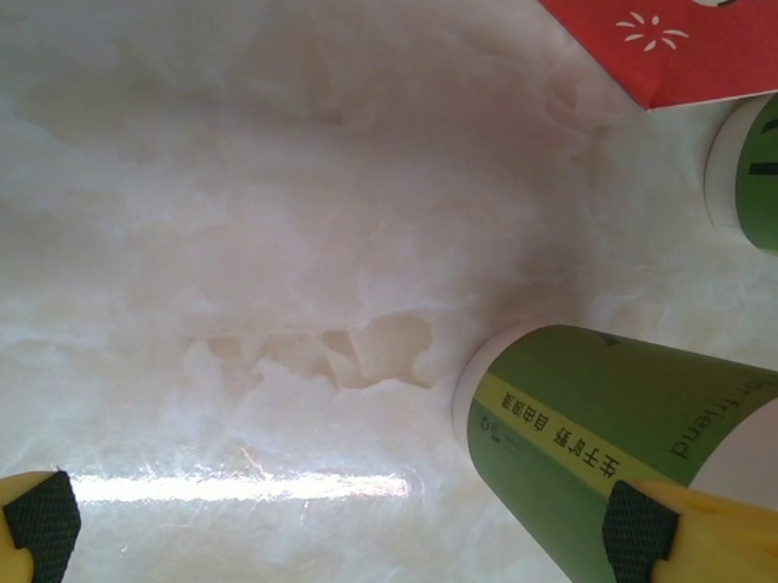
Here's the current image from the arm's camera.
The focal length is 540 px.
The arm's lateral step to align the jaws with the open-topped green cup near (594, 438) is 6.2 cm to the right.
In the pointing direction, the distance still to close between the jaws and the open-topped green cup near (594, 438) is 3.5 cm.
